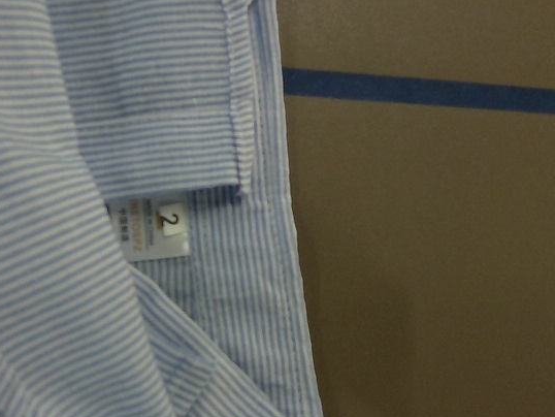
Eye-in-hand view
What's the distance from my viewpoint to the spot at (270, 298)? -> 15.8 cm
What's the distance from my viewpoint to the spot at (19, 322)? -> 12.2 cm
What's the distance from my viewpoint to the spot at (231, 97)? -> 15.5 cm
What's the distance from my viewpoint to the spot at (475, 25)? -> 18.3 cm
What's the distance from my viewpoint to the spot at (152, 150)? -> 14.9 cm
What's the distance from my viewpoint to the spot at (478, 130)? -> 18.2 cm
